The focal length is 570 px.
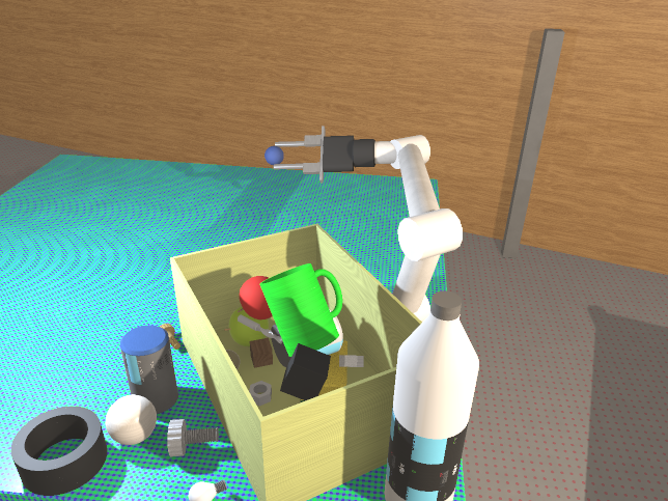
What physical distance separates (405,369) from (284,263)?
45.6cm

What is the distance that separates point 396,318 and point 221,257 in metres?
0.31

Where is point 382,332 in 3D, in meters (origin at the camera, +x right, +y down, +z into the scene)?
(0.074, 0.126, 0.878)

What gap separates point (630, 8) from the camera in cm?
245.1

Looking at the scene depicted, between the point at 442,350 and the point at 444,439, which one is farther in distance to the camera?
the point at 444,439

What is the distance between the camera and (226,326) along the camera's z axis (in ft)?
3.34

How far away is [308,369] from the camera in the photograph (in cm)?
72.7

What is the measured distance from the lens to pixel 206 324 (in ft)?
2.51

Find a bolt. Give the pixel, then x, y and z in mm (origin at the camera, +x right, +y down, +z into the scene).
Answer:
(185,437), at (-201, 253, 778)

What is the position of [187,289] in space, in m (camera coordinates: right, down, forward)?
(-0.213, 0.058, 0.837)

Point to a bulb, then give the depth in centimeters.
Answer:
(205,493), 70.8 centimeters

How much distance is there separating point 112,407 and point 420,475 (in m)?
0.42

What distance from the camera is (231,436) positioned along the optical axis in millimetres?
791

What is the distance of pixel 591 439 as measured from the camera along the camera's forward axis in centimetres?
198.1

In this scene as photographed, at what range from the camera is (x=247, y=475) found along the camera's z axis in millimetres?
758

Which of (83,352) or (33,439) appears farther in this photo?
(83,352)

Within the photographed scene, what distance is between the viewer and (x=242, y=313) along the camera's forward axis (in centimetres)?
94.9

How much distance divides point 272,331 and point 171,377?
16.0 cm

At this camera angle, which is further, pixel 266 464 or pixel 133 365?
pixel 133 365

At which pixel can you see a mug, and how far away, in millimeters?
(302, 307), 768 millimeters
